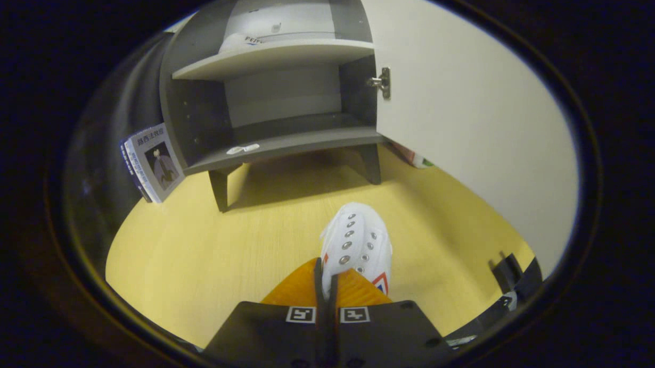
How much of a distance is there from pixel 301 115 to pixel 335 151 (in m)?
0.173

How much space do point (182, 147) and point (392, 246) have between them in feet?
1.223

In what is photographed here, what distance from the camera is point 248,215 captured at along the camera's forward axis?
29.5 centimetres

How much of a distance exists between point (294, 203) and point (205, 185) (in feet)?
0.906

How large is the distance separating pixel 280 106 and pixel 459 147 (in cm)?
48.4

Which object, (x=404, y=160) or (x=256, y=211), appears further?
(x=404, y=160)

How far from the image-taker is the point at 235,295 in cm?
16.5

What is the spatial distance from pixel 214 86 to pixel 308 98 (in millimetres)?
281

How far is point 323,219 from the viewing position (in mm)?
290

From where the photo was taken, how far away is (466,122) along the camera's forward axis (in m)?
0.119

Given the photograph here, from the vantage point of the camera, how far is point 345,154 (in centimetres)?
49.1

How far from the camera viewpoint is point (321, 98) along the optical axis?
0.480 meters

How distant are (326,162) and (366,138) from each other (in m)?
0.184

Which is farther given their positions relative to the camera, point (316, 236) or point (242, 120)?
point (242, 120)

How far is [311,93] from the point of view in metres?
0.463

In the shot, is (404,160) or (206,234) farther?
(404,160)

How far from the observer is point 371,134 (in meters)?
0.287

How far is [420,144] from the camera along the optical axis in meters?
0.196

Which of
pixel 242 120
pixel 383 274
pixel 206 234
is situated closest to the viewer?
pixel 383 274

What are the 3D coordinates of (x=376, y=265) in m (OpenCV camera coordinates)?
(0.042, 0.078, 0.127)

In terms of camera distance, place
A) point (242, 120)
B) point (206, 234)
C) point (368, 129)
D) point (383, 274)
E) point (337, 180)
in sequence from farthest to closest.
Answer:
point (242, 120) > point (337, 180) > point (368, 129) > point (206, 234) > point (383, 274)

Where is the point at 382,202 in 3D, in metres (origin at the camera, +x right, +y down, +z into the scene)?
(0.107, 0.040, 0.324)

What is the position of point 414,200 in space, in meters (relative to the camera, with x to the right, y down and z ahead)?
(0.178, 0.038, 0.325)
